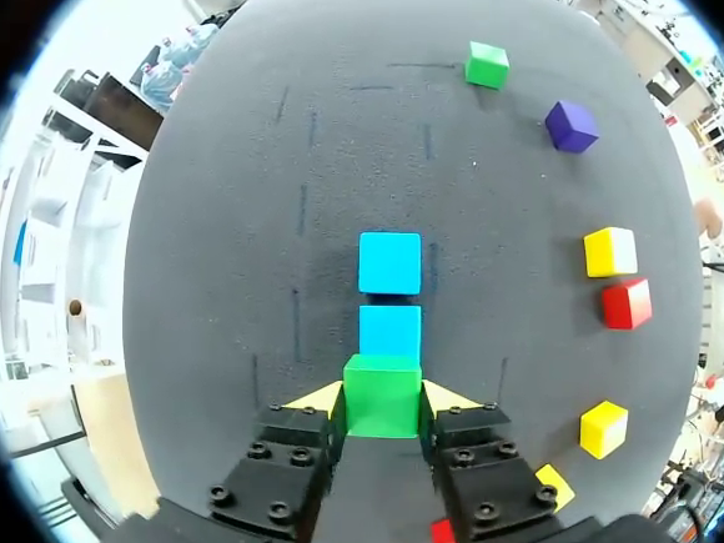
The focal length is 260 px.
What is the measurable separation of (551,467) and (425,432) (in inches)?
6.03

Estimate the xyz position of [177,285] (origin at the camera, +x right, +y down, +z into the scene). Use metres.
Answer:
(-0.153, 0.009, 0.179)

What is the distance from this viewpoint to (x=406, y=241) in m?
0.127

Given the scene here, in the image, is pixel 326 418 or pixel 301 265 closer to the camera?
pixel 326 418

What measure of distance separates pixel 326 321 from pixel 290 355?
3.4 centimetres

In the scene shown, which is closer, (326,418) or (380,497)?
(326,418)

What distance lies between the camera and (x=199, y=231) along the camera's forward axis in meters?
0.181

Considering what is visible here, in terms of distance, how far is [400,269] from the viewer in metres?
0.126

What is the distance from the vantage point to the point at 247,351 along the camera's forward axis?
0.537 ft

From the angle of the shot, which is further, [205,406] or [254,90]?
[254,90]

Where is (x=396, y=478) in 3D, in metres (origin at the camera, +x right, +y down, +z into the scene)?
(0.021, 0.143, 0.139)

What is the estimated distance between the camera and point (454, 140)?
6.35 inches

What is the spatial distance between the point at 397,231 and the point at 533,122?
0.152 meters

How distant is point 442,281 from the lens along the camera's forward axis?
15.2cm

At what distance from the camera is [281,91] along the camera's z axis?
7.45 inches

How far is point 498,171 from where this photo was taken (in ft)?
0.507

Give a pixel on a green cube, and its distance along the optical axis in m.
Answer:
(382, 398), 0.095 m

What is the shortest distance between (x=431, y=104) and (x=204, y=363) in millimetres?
264
